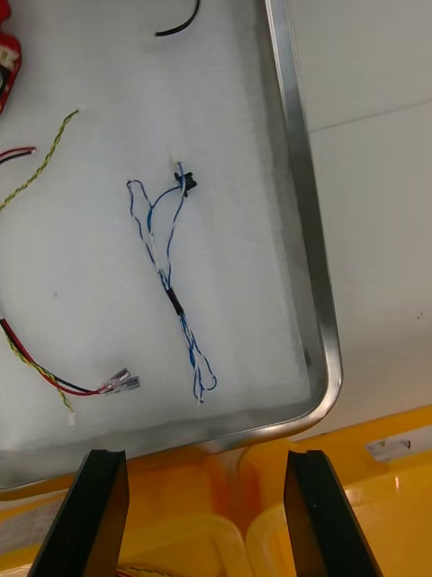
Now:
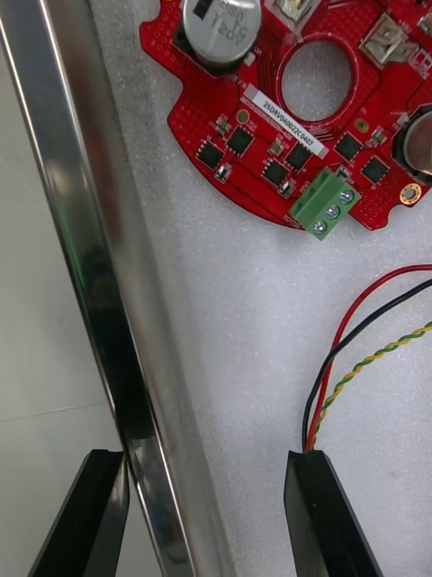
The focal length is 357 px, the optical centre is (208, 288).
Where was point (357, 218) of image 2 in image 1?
out of view
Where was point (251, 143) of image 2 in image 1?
out of view
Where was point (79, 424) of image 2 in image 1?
out of view
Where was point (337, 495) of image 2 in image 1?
on the gripper
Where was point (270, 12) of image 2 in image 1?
out of view
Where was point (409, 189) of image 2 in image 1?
out of view
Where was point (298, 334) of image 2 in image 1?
out of view
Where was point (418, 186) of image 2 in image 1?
out of view
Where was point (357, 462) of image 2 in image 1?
[23, 282]
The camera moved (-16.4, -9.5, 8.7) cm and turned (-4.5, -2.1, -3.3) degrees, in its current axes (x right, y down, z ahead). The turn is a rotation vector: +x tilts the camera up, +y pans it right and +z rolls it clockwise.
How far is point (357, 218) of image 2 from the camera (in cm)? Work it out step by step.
Match in image 1: out of view, so can't triangulate
Depth by eye: about 10.6 cm
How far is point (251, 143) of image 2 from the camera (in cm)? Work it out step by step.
Match in image 1: out of view, so can't triangulate
Depth by eye: about 9.7 cm
